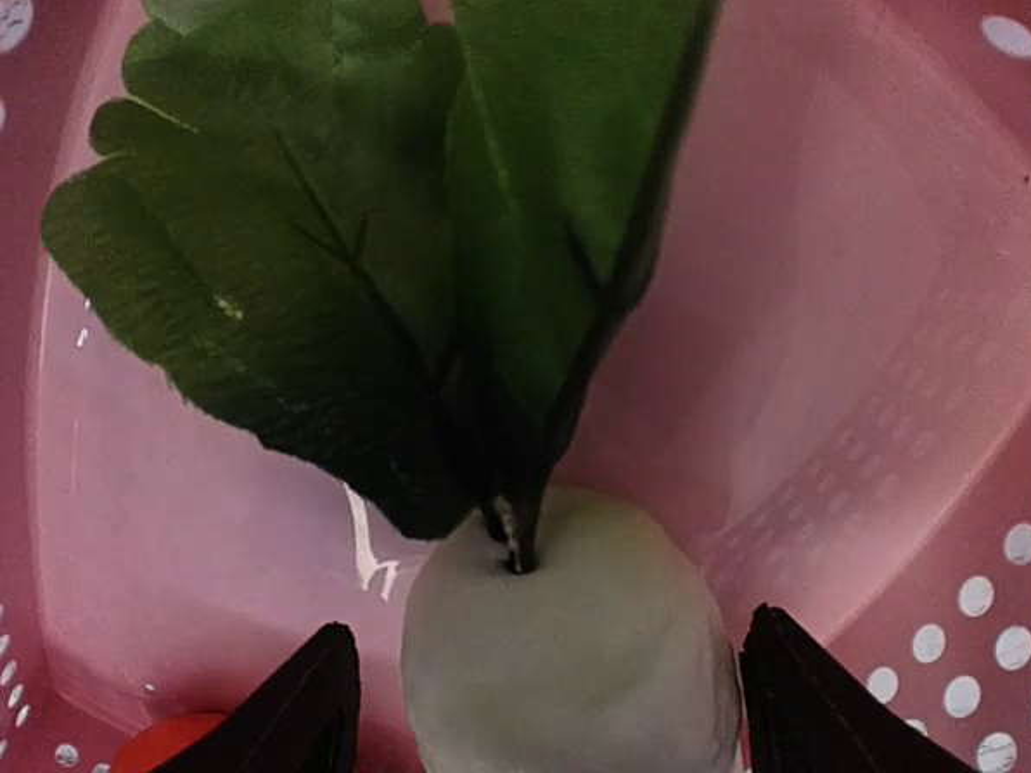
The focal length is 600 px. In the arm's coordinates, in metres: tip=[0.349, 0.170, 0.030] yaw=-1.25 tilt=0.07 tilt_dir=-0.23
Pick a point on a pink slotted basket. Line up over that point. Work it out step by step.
Pink slotted basket: at (851, 396)
Going straight down, the gripper lands at: (540, 583)
Gap right in the picture ≈ 0.055 m
Gap up in the picture ≈ 0.040 m
Picture right, in the arm's axes = (cos(yaw), sin(yaw)) = (cos(-1.25), sin(-1.25)) = (0.315, -0.949)
Picture up, in the arm's axes = (-sin(yaw), cos(yaw)) = (0.949, 0.315)
Move = gap right × picture right + gap up × picture up = 0.055 × (0.315, -0.949) + 0.040 × (0.949, 0.315) = (0.055, -0.040) m
Goal = tip + move = (0.349, 0.170) + (0.055, -0.040) = (0.404, 0.130) m
Length of the move = √(0.055² + (-0.040)²) = 0.068 m
Lined up before moving (within 0.02 m)? 0.068 ≥ 0.02, so no
